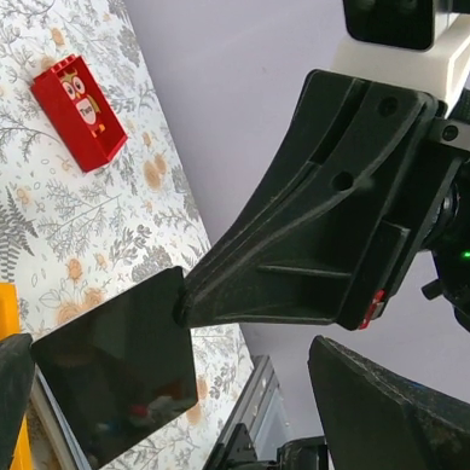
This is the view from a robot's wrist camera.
**If a scanner read this picture from top to bottom, which of the red block @ <67, 91> or the black card @ <117, 366> would get scanned last?**
the black card

**Which of the red block @ <67, 91> or the black card @ <117, 366> could the wrist camera touch with a shorter straight move?**
the black card

